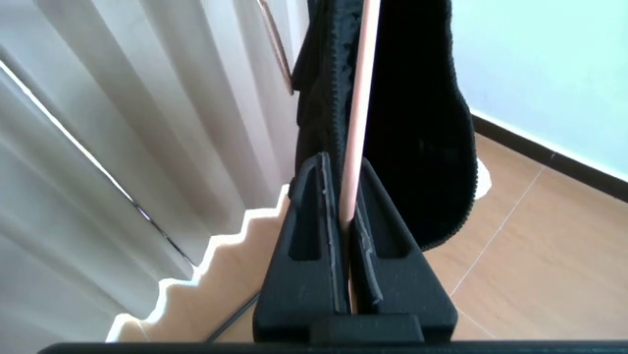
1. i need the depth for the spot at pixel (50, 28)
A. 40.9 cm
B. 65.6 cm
B
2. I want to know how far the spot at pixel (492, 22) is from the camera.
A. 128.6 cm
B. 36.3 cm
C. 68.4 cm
A
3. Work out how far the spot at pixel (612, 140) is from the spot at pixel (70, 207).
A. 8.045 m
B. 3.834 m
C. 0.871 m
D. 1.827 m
D
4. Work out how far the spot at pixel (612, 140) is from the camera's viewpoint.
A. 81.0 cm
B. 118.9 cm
B
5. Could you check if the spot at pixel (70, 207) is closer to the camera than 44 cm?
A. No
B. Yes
A
